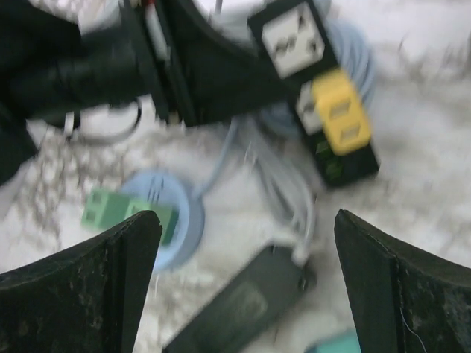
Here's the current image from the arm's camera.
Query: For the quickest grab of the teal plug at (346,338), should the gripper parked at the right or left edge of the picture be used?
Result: Right
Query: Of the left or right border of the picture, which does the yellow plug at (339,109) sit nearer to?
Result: Right
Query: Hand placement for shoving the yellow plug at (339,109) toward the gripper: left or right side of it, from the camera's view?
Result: Right
